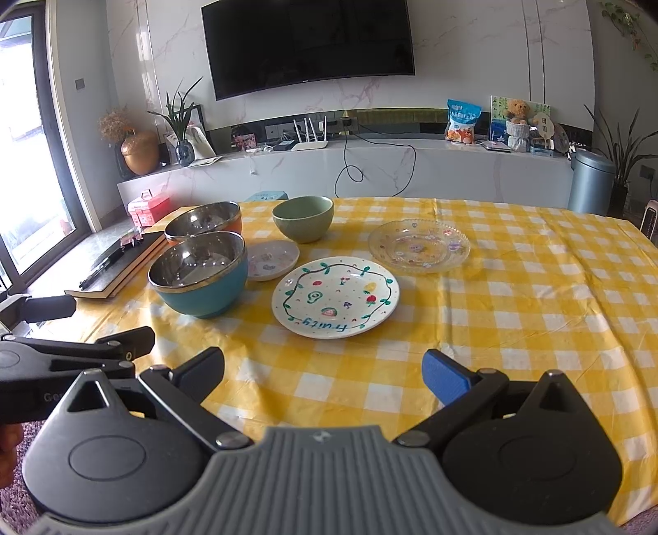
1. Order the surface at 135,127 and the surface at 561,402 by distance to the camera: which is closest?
surface at 561,402
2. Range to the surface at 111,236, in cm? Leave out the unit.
186.6
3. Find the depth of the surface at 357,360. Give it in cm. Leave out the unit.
28.0
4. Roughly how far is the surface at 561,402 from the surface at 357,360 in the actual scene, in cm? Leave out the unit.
22.2
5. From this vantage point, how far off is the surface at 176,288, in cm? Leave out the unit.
29.7
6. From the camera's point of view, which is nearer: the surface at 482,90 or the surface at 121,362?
surface at 121,362
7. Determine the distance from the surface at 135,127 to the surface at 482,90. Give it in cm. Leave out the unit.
246.3
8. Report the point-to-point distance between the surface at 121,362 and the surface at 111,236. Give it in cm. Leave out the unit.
232.0
